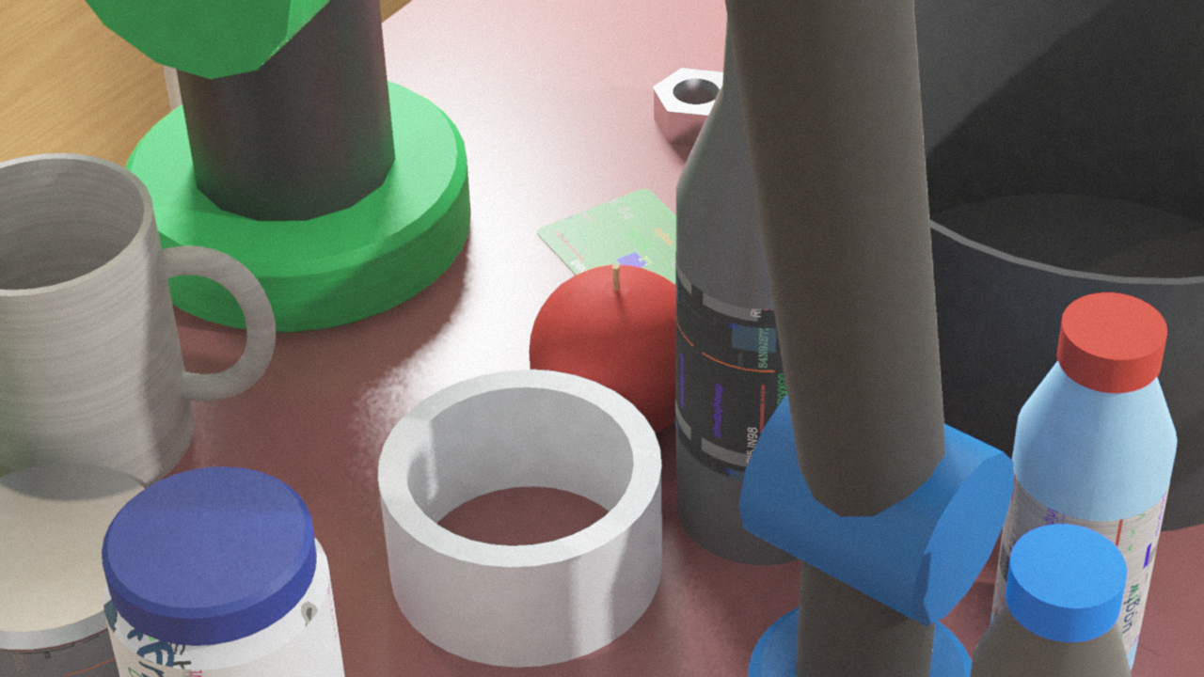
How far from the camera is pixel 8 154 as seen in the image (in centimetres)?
231.4

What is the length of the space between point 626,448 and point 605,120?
0.254 m

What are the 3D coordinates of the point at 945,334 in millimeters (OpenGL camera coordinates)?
(115, 1, -749)

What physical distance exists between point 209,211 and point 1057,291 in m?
0.341

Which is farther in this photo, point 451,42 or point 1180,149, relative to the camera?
point 451,42

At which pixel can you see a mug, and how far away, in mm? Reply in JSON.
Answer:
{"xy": [102, 323], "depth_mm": 754}

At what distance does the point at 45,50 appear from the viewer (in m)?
2.460

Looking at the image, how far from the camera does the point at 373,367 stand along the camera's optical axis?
0.855 metres

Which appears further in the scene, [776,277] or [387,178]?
[387,178]

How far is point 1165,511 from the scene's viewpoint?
0.773m

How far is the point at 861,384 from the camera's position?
0.566 meters

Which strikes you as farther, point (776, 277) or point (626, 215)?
point (626, 215)

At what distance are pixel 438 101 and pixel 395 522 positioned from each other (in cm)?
30.9

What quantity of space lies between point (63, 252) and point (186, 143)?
10.5cm

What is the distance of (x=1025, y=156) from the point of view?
908 mm

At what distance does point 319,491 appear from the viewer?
2.639 ft

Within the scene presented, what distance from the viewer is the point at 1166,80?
0.875 m

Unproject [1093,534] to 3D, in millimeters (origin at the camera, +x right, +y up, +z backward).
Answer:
(130, -52, -591)
